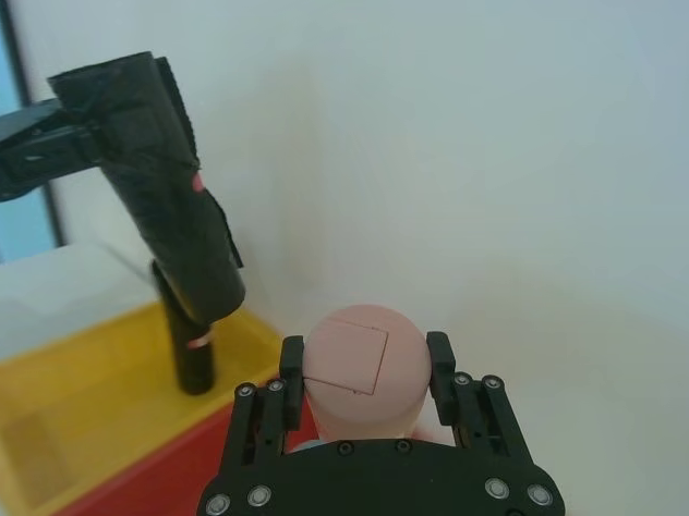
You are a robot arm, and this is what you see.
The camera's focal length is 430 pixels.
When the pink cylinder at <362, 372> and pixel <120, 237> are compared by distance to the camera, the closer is the pink cylinder at <362, 372>.
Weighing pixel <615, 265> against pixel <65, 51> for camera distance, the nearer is pixel <615, 265>.
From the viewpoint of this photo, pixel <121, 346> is 0.457m away.
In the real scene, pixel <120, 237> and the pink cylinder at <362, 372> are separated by 0.619m, point to point.
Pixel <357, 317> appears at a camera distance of 0.175m.
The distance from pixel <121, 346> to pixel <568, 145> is 0.453m.
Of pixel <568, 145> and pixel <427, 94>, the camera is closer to pixel <568, 145>.
